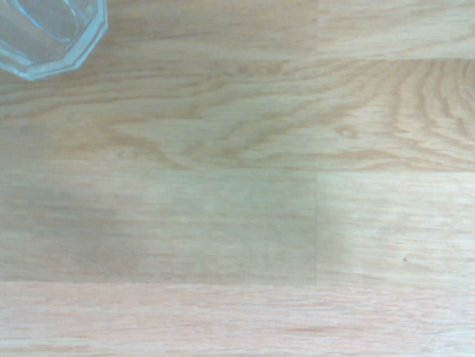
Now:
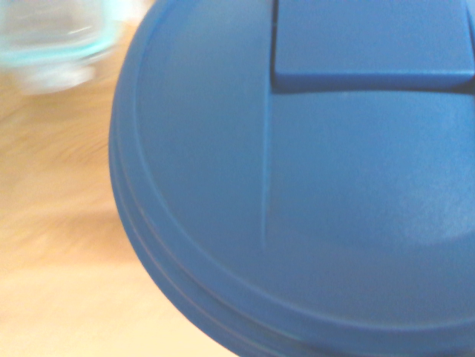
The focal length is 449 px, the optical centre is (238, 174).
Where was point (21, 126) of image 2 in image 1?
out of view
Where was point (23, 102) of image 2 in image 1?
out of view
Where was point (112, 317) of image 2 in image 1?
out of view
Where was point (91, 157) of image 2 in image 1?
out of view
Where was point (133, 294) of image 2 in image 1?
out of view
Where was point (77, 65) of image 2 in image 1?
out of view
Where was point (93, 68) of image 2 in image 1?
out of view
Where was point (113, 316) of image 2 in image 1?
out of view
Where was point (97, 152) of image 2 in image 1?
out of view
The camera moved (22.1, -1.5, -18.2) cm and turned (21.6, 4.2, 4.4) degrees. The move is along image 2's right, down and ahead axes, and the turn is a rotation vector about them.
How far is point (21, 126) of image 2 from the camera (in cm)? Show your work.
Match in image 1: out of view, so can't triangulate
Depth by eye: about 43.8 cm
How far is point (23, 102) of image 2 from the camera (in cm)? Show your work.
Match in image 1: out of view, so can't triangulate
Depth by eye: about 44.8 cm
